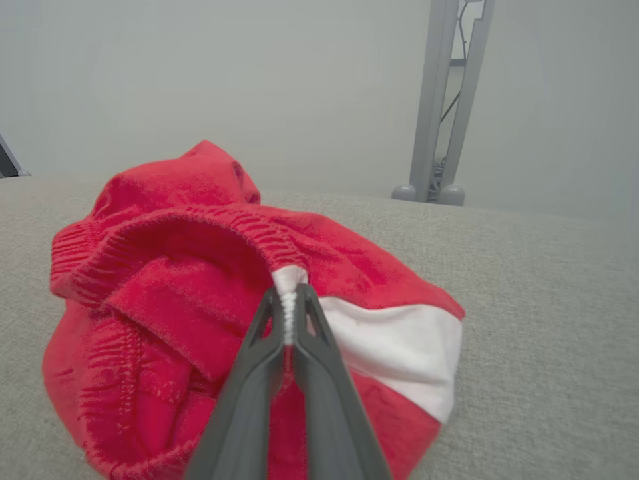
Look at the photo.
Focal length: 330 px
What's the z-distance of pixel (181, 52) from the camera? Tell me briefly.
Answer: 52.5 cm from the camera.
Could you estimate how far pixel (49, 90) is from the camera? Tell me briefly.
Answer: 62.2 cm.
checking depth order, pixel (120, 112) or pixel (626, 131) nearer the camera? Tell me briefly.
Answer: The closer one is pixel (626, 131).
Estimate, in the real 3D scene, the distance from pixel (84, 391) to pixel (626, 131). Tell me briefly.
Answer: Roughly 62.8 cm in a straight line.
Report the point-to-point distance between pixel (49, 90) and pixel (163, 395). Tell me briefly.
Answer: My estimate is 82.3 cm.
what depth is pixel (163, 395) at
Tell me briefly.
Answer: Maybe 9.7 cm.
What's the distance from my viewpoint to pixel (84, 391)? Tell me briefly.
Answer: 8.8 cm from the camera.
How far does pixel (237, 264) lie from the point of view of this shot? Tell me briefly.
Answer: 10.7 cm or so.
